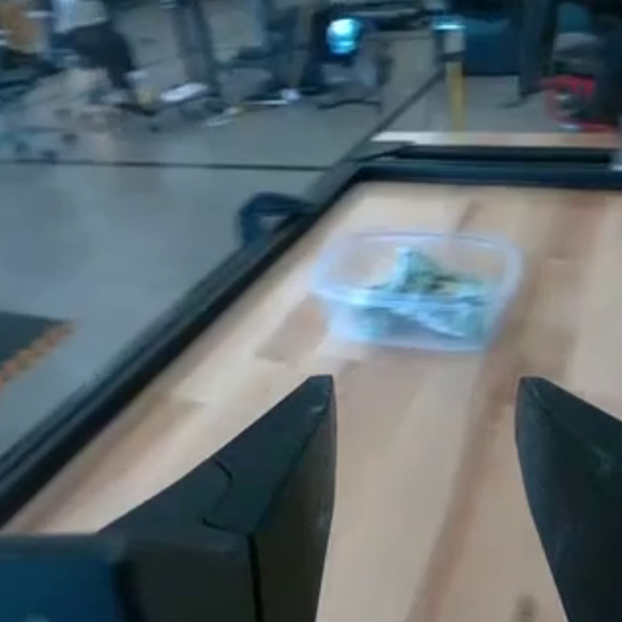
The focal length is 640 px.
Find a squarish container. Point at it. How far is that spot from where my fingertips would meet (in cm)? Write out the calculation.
Where the fingertips would meet: at (429, 404), depth ≈ 11.0 cm
Squarish container: at (414, 290), depth ≈ 44.1 cm
Ahead = object depth − fingertip depth = 44.1 − 11.0 = 33.1 cm
Right of the fingertips ≈ 2.0 cm
Down from the fingertips ≈ -2.1 cm
Distance = √(ahead² + right² + down²) = √(33.1² + 2.0² + (-2.1)²) = 33.2 cm
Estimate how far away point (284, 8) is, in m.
3.704
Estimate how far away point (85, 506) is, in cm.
35.5
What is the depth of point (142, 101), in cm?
409.6
